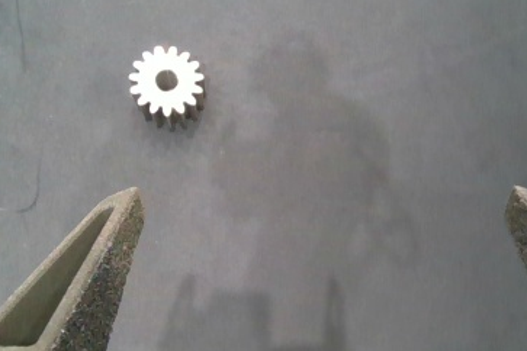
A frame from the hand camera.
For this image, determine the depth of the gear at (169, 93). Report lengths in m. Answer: ~0.323 m.
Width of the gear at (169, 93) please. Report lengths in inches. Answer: ~2.0 in.
